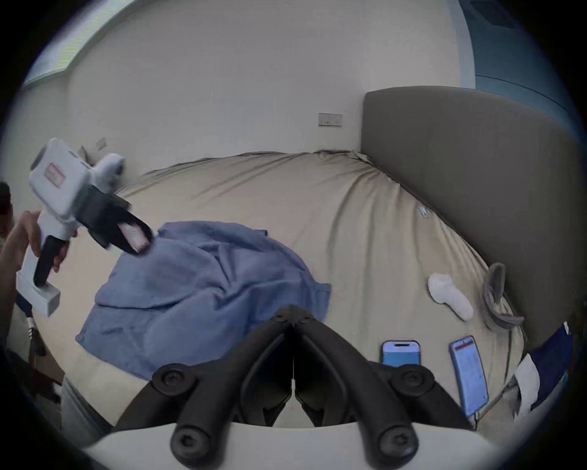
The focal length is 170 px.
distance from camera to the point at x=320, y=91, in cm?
93.5 centimetres.
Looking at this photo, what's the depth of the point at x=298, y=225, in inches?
18.8 inches.
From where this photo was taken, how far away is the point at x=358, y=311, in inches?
11.0 inches.
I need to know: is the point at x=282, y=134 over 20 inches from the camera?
Yep.
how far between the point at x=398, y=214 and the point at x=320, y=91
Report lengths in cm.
103.6 centimetres.
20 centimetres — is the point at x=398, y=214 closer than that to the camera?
Nope.
